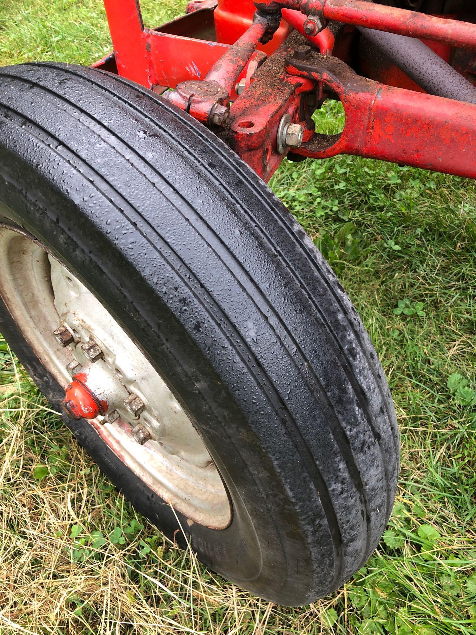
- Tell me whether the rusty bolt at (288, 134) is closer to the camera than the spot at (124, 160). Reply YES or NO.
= NO
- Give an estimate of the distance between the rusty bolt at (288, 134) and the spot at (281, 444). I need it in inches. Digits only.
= 14
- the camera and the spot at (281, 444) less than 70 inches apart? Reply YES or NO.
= YES
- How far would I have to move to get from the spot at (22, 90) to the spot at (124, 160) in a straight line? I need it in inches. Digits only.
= 6
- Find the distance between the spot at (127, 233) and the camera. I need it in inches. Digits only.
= 30
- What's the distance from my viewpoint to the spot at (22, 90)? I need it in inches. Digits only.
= 32
